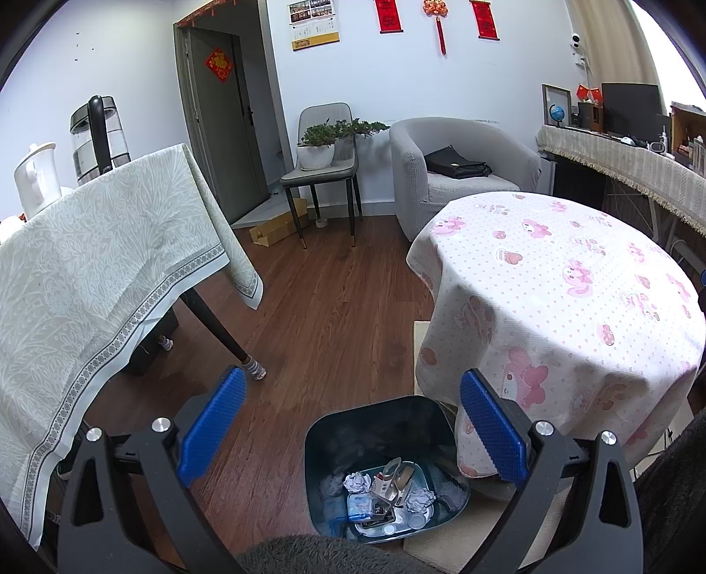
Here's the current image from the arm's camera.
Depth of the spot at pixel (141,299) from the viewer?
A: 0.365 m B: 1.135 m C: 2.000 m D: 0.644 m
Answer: A
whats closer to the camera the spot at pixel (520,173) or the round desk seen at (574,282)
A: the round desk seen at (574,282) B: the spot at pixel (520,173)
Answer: A
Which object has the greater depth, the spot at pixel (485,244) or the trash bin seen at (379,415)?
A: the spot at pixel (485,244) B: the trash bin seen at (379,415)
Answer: B
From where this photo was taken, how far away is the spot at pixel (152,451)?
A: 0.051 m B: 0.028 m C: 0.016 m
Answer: A
